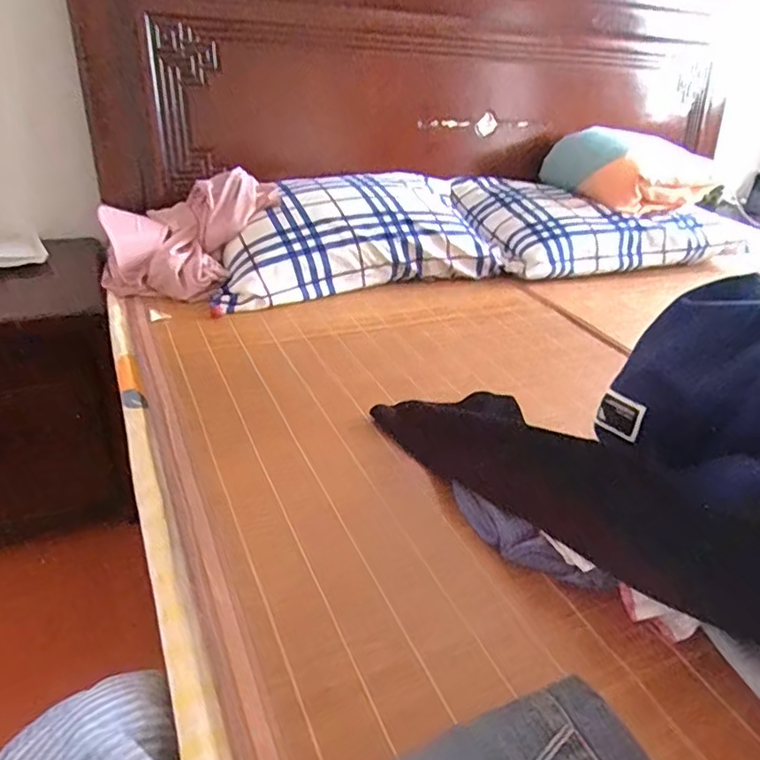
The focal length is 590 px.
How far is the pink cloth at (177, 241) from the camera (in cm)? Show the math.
Endpoints: (107, 249), (280, 200)
Actual span ≈ 33.0 cm
Span in pixels = √((280 − 107)² + (249 − 200)²) = 180 px
Depth = focal length × actual span ÷ span in pixels = 590 × 33.0 ÷ 180 = 108.2 cm
